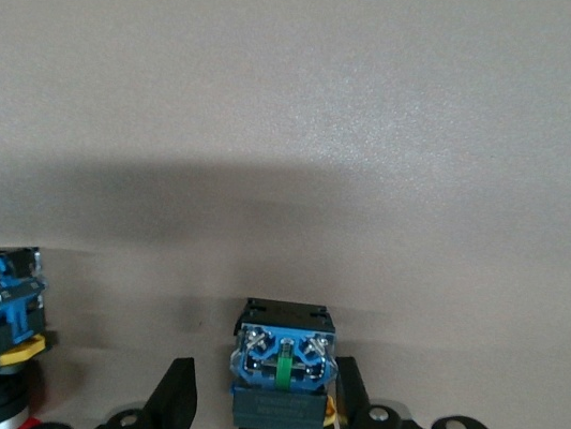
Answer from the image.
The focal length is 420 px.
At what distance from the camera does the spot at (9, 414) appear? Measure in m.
0.152 m
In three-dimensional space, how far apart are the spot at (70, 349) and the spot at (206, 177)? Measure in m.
0.092 m
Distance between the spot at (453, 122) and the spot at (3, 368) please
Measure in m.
0.189 m
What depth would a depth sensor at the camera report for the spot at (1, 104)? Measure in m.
0.158 m
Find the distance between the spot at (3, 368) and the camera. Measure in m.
0.145 m
